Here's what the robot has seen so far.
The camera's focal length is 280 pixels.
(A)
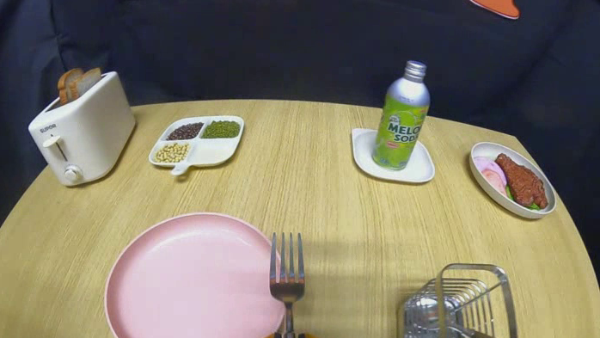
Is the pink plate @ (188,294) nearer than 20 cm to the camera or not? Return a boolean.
false
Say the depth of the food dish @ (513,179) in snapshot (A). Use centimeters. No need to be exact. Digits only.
38
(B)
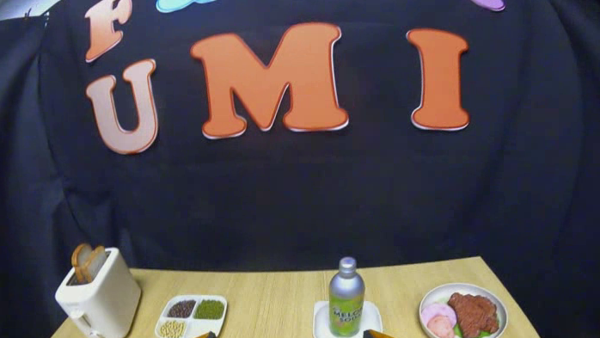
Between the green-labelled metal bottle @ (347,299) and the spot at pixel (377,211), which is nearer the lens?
green-labelled metal bottle @ (347,299)
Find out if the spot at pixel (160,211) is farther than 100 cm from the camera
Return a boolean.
false
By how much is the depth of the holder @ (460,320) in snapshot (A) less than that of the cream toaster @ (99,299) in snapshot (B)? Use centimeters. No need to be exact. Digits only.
15
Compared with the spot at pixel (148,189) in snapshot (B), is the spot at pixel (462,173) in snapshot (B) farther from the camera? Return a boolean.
false
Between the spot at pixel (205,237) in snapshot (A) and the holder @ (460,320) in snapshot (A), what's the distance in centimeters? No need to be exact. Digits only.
30
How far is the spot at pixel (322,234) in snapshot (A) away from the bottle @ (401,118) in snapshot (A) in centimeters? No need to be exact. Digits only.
20
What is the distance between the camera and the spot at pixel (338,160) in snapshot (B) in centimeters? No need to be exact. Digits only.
64
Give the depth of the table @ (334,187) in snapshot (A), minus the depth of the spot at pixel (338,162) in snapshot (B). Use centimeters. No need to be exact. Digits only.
-26
